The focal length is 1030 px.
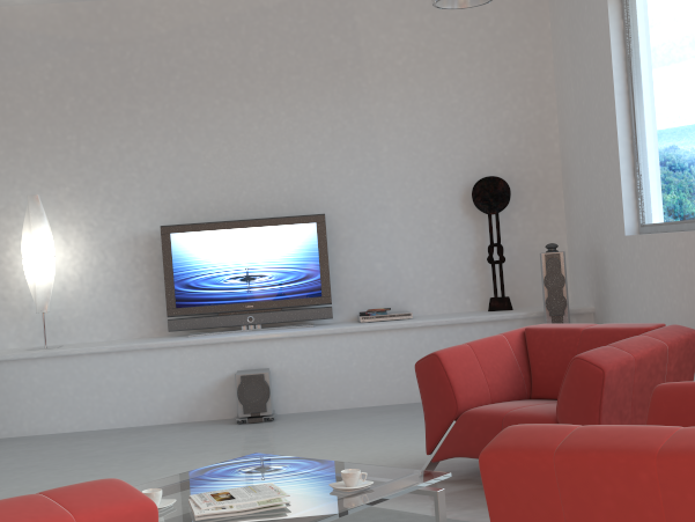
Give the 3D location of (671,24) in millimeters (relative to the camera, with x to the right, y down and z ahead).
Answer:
(2072, -1510, 6572)

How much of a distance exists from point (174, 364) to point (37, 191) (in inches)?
75.8

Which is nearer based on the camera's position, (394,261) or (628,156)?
(628,156)

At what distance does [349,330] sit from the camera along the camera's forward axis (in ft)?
26.5

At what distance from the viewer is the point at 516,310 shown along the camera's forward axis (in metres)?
8.45

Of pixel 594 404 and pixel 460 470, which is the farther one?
pixel 460 470

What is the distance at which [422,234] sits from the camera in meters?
8.78

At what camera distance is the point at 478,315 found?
8242mm

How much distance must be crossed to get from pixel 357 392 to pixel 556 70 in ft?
10.6

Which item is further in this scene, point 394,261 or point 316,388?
point 394,261

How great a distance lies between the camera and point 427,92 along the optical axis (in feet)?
28.8

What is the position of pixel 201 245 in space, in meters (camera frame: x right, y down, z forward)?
(-1.20, -0.12, 8.41)

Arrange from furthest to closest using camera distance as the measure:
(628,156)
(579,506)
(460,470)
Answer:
(628,156) → (460,470) → (579,506)

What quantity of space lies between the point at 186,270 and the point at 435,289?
6.93 ft

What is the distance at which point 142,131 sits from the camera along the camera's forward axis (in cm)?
862

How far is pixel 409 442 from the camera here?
650 cm

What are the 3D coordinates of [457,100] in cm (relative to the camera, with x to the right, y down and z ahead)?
(94, -138, 880)

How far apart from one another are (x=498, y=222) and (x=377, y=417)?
206 cm

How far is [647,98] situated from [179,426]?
4.19 metres

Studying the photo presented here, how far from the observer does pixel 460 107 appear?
880cm

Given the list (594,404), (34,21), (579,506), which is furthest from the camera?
(34,21)

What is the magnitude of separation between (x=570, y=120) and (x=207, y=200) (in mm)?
3098

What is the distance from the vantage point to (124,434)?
302 inches
